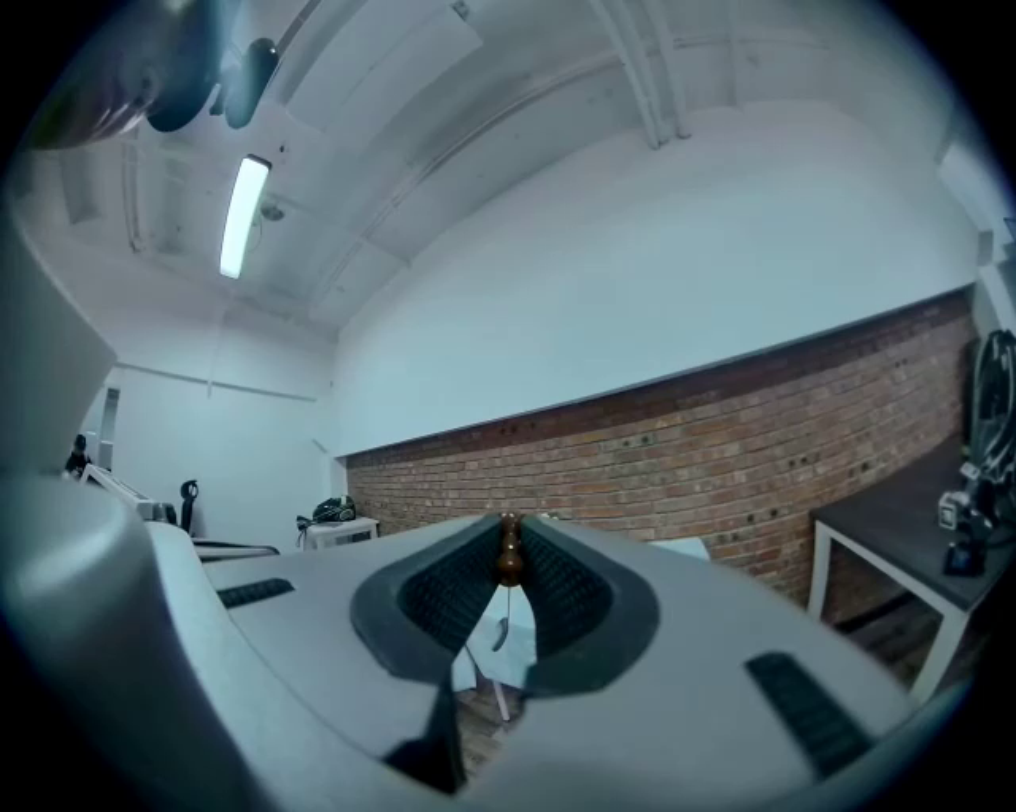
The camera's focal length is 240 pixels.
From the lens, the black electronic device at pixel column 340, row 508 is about 75 inches away.
